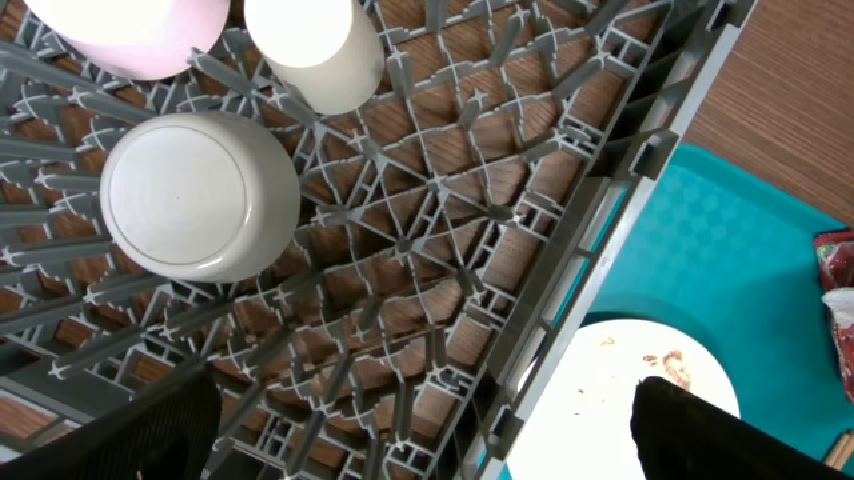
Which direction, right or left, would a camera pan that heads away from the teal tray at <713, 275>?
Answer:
Left
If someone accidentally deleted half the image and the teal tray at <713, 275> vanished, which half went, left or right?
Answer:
Right
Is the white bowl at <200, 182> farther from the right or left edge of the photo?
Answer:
Right
